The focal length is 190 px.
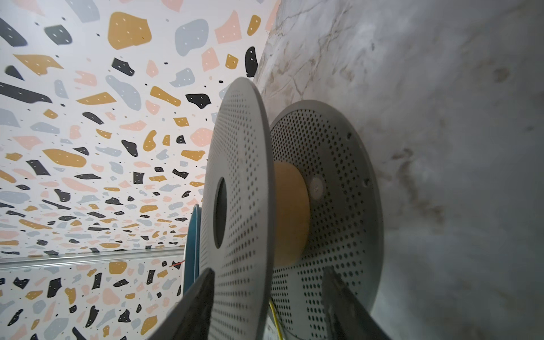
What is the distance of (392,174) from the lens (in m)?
0.10

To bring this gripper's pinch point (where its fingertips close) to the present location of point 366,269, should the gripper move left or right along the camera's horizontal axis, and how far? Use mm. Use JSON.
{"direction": "right", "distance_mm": 54}

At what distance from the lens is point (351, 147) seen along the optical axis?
119mm

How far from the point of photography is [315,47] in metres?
0.17

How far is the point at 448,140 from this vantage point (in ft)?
0.25

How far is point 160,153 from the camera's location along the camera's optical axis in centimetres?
44.7

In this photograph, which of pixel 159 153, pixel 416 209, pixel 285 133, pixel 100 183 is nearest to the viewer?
pixel 416 209

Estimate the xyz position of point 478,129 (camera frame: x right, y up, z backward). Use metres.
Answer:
(0.077, 0.013, -0.070)

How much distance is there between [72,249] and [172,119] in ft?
2.46

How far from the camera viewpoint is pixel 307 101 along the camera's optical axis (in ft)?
0.56

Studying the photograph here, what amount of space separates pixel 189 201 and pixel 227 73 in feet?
1.43

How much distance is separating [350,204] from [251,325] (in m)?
0.08

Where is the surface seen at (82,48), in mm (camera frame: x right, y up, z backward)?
(-262, 158, -270)

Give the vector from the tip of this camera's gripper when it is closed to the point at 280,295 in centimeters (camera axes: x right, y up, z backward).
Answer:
(1.3, -6.1, -8.4)

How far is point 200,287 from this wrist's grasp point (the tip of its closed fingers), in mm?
31

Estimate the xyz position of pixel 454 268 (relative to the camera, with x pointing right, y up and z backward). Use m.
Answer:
(0.071, -0.036, -0.072)

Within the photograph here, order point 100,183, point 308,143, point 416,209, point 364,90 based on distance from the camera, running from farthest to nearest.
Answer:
point 100,183, point 308,143, point 364,90, point 416,209

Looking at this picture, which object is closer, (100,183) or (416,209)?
(416,209)

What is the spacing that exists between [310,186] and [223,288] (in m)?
0.09

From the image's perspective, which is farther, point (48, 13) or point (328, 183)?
point (48, 13)

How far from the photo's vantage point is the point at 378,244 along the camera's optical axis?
9.8 cm

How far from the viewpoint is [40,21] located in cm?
24.1

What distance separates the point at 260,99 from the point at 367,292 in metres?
0.11

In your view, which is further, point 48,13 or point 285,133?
point 48,13

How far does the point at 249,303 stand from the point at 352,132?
4.07 inches

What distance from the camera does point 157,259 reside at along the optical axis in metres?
0.87

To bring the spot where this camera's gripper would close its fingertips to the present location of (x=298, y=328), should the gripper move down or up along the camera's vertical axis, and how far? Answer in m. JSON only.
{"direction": "down", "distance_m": 0.068}
